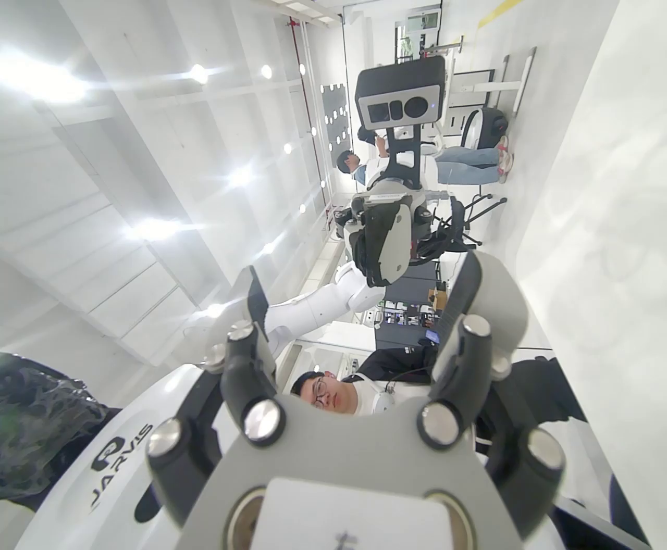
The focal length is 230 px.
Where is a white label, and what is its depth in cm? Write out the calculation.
Position in the image: (302, 514)
Edge pixels: (260, 514), (447, 514)
Size in the image = 447 − 260 = 187 px
Real size ≈ 3.7 cm
Depth = focal length × real size ÷ size in the image = 230 × 3.7 ÷ 187 = 4.6 cm
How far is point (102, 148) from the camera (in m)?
2.249
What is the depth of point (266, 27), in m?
3.936
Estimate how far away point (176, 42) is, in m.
2.710
